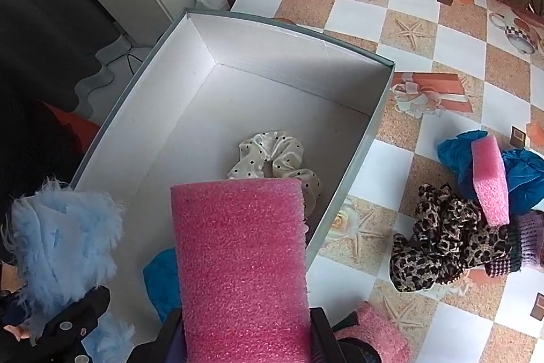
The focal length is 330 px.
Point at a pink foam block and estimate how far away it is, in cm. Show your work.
Pixel: (243, 278)
Endpoints: (180, 285), (305, 275)
Span in pixels = √((305 - 180)² + (285 - 275)²) = 125 px
Real span ≈ 4.2 cm
Depth = focal length · real span / span in pixels = 330 · 4.2 / 125 = 11.1 cm
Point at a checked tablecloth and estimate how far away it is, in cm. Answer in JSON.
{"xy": [431, 25], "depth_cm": 29.5}
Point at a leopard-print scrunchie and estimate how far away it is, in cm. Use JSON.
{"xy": [436, 244], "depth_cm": 24.5}
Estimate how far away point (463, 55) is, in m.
0.28
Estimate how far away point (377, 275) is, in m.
0.28
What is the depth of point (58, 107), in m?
0.99
